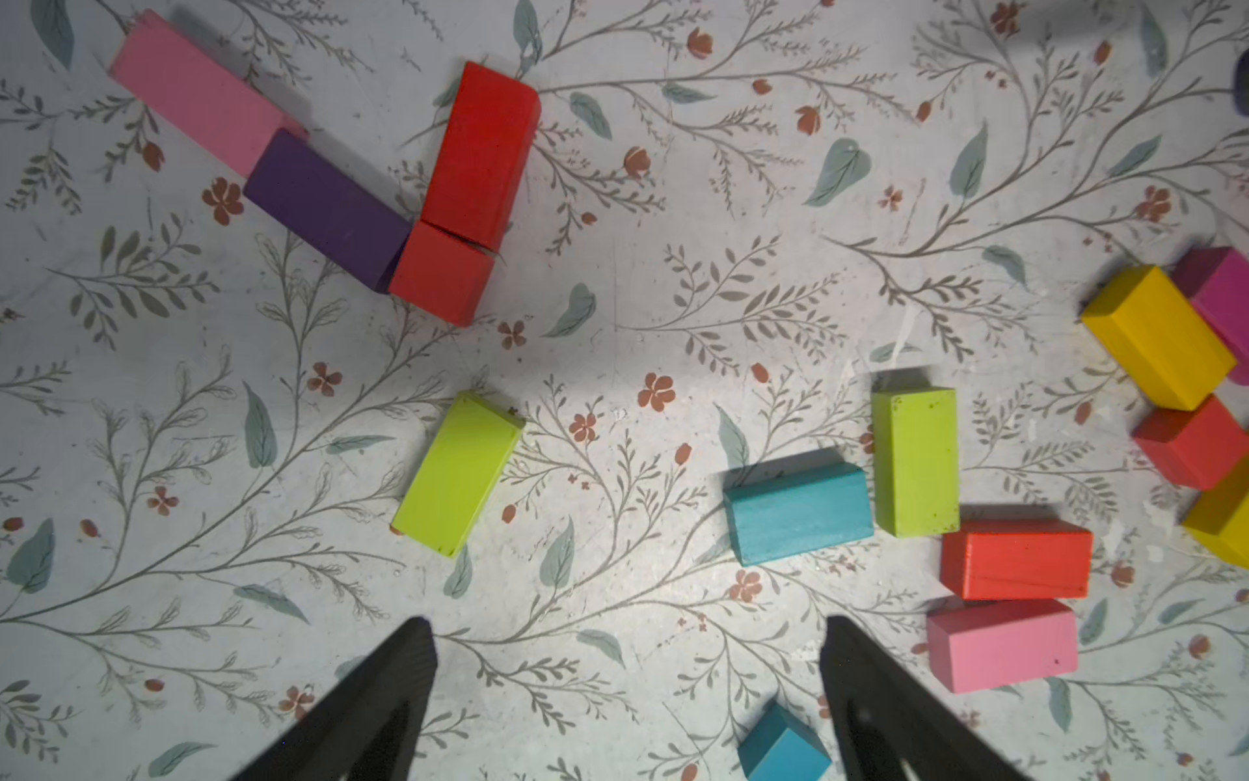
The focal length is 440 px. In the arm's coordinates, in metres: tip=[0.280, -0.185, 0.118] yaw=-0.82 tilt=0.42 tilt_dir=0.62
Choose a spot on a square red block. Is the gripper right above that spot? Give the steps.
Square red block: at (444, 269)
Going straight down, the gripper lands at: (610, 497)
Error right in the image ≈ -0.066 m
Error up in the image ≈ 0.092 m
Image right, in the arm's axes = (cos(yaw), sin(yaw)) = (cos(-0.82), sin(-0.82)) = (0.682, -0.731)
Image up, in the arm's axes = (-sin(yaw), cos(yaw)) = (0.731, 0.682)
Move = error right * image right + error up * image up = -0.066 * (0.682, -0.731) + 0.092 * (0.731, 0.682) = (0.022, 0.111) m
Goal = tip + move = (0.280, -0.185) + (0.022, 0.111) = (0.302, -0.074) m
Distance to move = sqrt(0.022^2 + 0.111^2) = 0.113 m
Lined up (within 0.02 m)? 0.113 >= 0.02, so no
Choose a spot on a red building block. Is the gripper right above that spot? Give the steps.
Red building block: at (496, 109)
Going straight down, the gripper lands at: (610, 497)
Error right in the image ≈ -0.044 m
Error up in the image ≈ 0.149 m
Image right, in the arm's axes = (cos(yaw), sin(yaw)) = (cos(-0.82), sin(-0.82)) = (0.682, -0.731)
Image up, in the arm's axes = (-sin(yaw), cos(yaw)) = (0.731, 0.682)
Move = error right * image right + error up * image up = -0.044 * (0.682, -0.731) + 0.149 * (0.731, 0.682) = (0.079, 0.134) m
Goal = tip + move = (0.280, -0.185) + (0.079, 0.134) = (0.359, -0.051) m
Distance to move = sqrt(0.079^2 + 0.134^2) = 0.156 m
Lined up (within 0.02 m)? 0.156 >= 0.02, so no
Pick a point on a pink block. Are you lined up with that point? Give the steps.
Pink block: at (205, 101)
Going straight down, the gripper lands at: (610, 497)
Error right in the image ≈ -0.152 m
Error up in the image ≈ 0.150 m
Image right, in the arm's axes = (cos(yaw), sin(yaw)) = (cos(-0.82), sin(-0.82)) = (0.682, -0.731)
Image up, in the arm's axes = (-sin(yaw), cos(yaw)) = (0.731, 0.682)
Move = error right * image right + error up * image up = -0.152 * (0.682, -0.731) + 0.150 * (0.731, 0.682) = (0.006, 0.213) m
Goal = tip + move = (0.280, -0.185) + (0.006, 0.213) = (0.286, 0.028) m
Distance to move = sqrt(0.006^2 + 0.213^2) = 0.213 m
Lined up (within 0.02 m)? 0.213 >= 0.02, so no
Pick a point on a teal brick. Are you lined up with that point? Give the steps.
Teal brick: at (808, 511)
Going straight down, the gripper lands at: (610, 497)
Error right in the image ≈ 0.084 m
Error up in the image ≈ -0.003 m
Image right, in the arm's axes = (cos(yaw), sin(yaw)) = (cos(-0.82), sin(-0.82)) = (0.682, -0.731)
Image up, in the arm's axes = (-sin(yaw), cos(yaw)) = (0.731, 0.682)
Move = error right * image right + error up * image up = 0.084 * (0.682, -0.731) + (-0.003) * (0.731, 0.682) = (0.055, -0.063) m
Goal = tip + move = (0.280, -0.185) + (0.055, -0.063) = (0.335, -0.248) m
Distance to move = sqrt(0.055^2 + (-0.063)^2) = 0.084 m
Lined up (within 0.02 m)? 0.084 >= 0.02, so no
